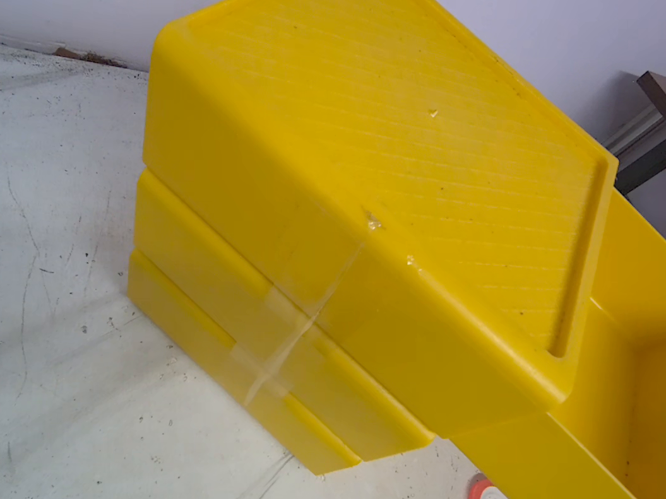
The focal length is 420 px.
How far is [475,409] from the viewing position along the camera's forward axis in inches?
7.18

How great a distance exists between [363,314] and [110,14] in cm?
40.6

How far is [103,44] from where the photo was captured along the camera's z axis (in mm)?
435

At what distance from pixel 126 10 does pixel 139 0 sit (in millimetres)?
18

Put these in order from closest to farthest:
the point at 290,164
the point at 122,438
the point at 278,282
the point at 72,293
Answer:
the point at 290,164
the point at 278,282
the point at 122,438
the point at 72,293

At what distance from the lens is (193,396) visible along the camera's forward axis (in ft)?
1.028

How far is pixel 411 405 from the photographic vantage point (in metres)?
0.202

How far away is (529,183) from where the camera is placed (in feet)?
0.765

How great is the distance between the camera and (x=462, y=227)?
0.190 m

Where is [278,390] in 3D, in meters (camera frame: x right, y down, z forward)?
(-0.036, 0.086, 0.267)

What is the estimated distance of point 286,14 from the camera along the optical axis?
21.3cm

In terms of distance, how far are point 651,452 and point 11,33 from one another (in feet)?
2.007

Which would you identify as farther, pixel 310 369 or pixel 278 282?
pixel 310 369

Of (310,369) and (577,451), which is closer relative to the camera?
(577,451)

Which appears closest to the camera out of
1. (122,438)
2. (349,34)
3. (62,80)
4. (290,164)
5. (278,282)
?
(290,164)

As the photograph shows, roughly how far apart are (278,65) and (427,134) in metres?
0.076

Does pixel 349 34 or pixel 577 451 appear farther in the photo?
pixel 349 34

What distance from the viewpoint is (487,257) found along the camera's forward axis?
18.8cm

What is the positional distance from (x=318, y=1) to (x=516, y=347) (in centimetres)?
18.3

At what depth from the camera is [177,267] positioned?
9.60 inches

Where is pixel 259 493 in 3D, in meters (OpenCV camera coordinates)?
(-0.055, 0.172, 0.300)

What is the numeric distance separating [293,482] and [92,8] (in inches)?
17.55

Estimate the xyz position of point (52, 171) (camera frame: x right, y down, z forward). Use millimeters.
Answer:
(-247, -64, 356)
